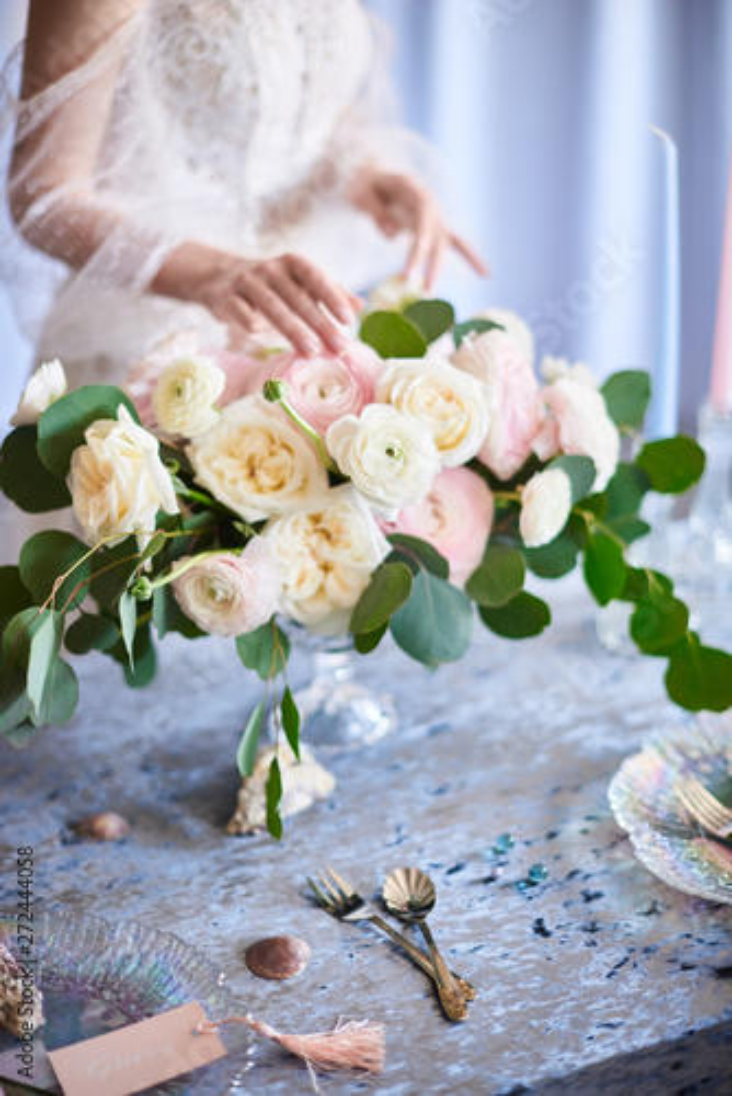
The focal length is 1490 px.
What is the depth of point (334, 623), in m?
0.766
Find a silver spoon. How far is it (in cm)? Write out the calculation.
Pixel: (415, 910)
Edges: (397, 869), (461, 1018)
Span in pixels = sqrt((461 - 397)^2 + (1018 - 869)^2) = 162 px
Real span ≈ 7.9 cm
Distance = focal length * real span / span in pixels = 1490 * 7.9 / 162 = 72.7 cm
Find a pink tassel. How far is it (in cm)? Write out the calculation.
Pixel: (323, 1044)
Edges: (198, 1026), (382, 1053)
Span in pixels = sqrt((382 - 198)^2 + (1053 - 1026)^2) = 186 px
Real span ≈ 8.0 cm
Distance = focal length * real span / span in pixels = 1490 * 8.0 / 186 = 64.1 cm
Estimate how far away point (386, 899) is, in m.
0.731
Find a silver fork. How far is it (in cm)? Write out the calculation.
Pixel: (364, 910)
Edges: (307, 880), (476, 996)
Span in pixels = sqrt((476 - 307)^2 + (996 - 880)^2) = 205 px
Real span ≈ 10.1 cm
Distance = focal length * real span / span in pixels = 1490 * 10.1 / 205 = 73.4 cm
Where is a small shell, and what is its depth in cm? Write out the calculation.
Pixel: (277, 956)
Edges: (246, 961), (307, 954)
Span in pixels = sqrt((307 - 246)^2 + (961 - 954)^2) = 61 px
Real span ≈ 2.9 cm
Distance = focal length * real span / span in pixels = 1490 * 2.9 / 61 = 70.8 cm
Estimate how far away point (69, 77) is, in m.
0.921
